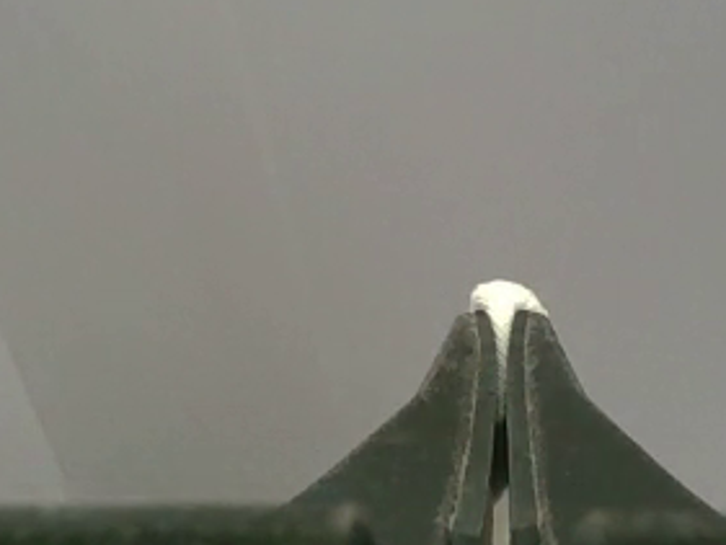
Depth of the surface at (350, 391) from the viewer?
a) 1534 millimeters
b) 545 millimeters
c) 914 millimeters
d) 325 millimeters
c)
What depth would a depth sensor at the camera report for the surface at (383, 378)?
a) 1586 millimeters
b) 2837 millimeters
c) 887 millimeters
c)
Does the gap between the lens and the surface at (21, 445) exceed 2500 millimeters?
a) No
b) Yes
a)
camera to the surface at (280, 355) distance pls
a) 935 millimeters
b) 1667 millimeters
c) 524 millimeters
a)
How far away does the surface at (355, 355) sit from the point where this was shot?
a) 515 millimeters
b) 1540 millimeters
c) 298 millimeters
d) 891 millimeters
d)
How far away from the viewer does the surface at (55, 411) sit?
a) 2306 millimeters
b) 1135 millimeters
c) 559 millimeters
b)
